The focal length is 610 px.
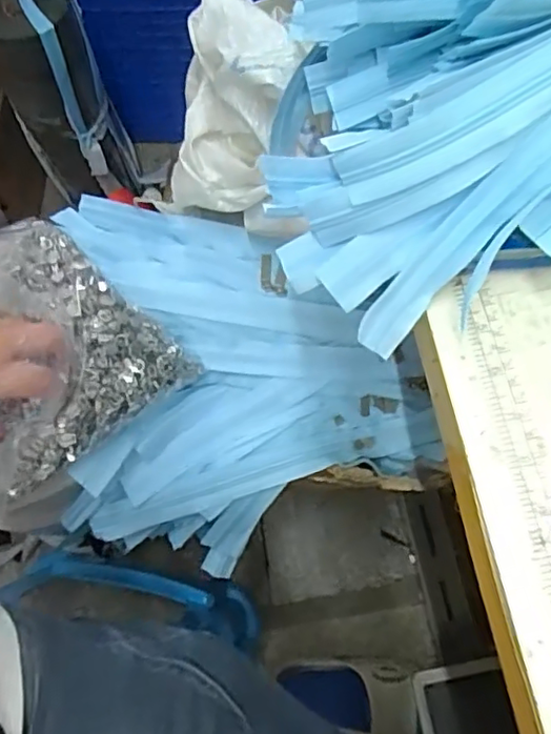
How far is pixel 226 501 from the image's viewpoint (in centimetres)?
60.8

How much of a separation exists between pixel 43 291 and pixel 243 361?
0.624ft

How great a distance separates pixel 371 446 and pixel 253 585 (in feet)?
1.402

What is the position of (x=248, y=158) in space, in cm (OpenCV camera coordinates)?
(-2.4, -19.4, 52.0)

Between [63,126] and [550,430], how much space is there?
0.785 m

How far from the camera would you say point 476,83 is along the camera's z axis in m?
0.277

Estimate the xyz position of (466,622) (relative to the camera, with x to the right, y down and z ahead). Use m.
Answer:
(0.278, 0.347, 0.966)

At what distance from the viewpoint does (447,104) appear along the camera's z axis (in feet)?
0.922

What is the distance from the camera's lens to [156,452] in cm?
59.7

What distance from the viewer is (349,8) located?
304 millimetres

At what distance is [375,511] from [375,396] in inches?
16.76

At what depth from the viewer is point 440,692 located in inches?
35.74

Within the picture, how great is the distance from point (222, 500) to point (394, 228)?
35.2cm

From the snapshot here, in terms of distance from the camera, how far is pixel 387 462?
2.141ft

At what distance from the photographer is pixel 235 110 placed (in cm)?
47.4

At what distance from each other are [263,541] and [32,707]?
1.868ft

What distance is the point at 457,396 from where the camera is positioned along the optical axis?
0.365 m

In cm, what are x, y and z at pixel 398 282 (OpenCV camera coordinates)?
(7.2, -5.5, 35.3)
